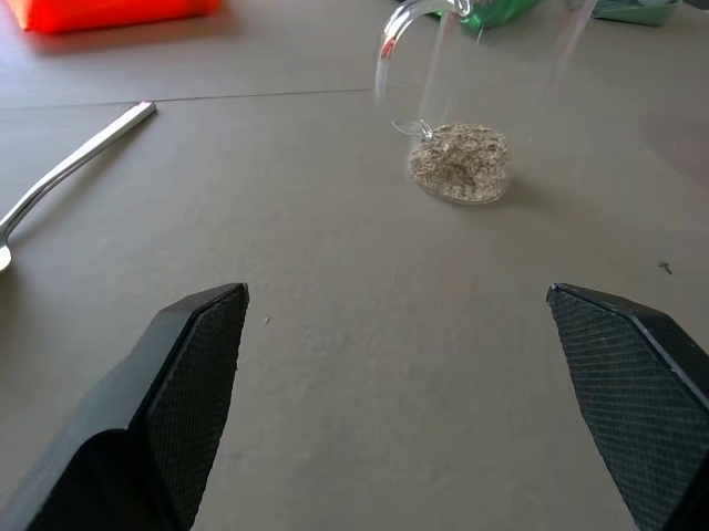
the spot at column 515, row 215/the spot at column 496, row 516 farther from lens: spot at column 515, row 215
the spot at column 196, row 141/the spot at column 132, row 284 farther from lens: spot at column 196, row 141
the spot at column 176, row 333/the spot at column 296, row 187 farther from lens: spot at column 296, row 187
depth at the spot at column 689, row 295 (cm): 21.4
the spot at column 496, row 516 / the spot at column 132, row 284 distance (cm): 15.5
